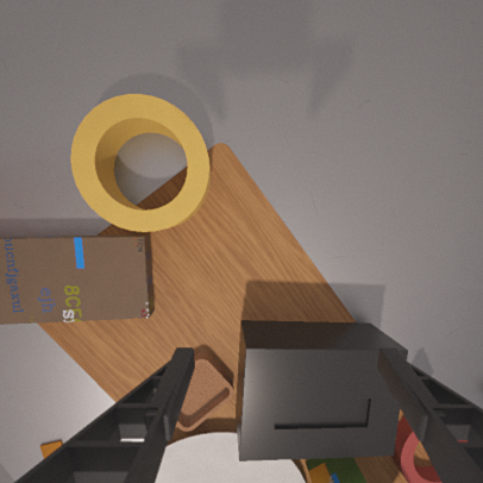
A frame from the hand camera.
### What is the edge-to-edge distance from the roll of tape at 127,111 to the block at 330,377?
~12.2cm

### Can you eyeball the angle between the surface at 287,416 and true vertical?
~90 deg

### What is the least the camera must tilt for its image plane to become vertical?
~84 deg

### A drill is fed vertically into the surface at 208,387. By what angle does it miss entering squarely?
~0 deg

